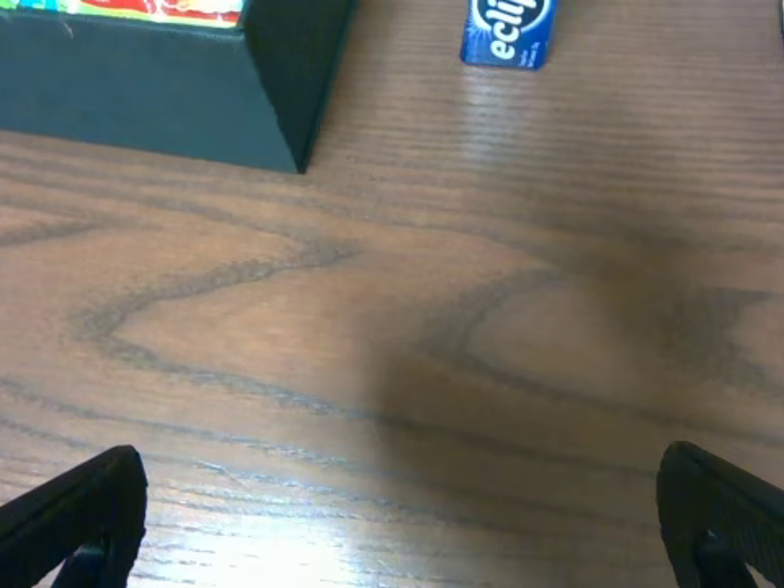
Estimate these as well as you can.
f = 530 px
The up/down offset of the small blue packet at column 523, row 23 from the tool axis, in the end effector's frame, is 3.2 inches up.
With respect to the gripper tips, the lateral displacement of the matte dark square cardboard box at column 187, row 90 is 3.0 inches left.
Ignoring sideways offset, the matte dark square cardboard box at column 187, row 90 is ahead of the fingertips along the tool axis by 5.1 inches.
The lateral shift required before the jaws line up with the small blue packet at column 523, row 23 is 2.1 inches right.
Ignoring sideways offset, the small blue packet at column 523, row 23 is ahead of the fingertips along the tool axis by 7.0 inches.
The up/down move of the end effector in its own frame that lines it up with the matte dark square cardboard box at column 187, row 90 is 2.3 inches up.
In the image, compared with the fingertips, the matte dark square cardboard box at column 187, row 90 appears higher.
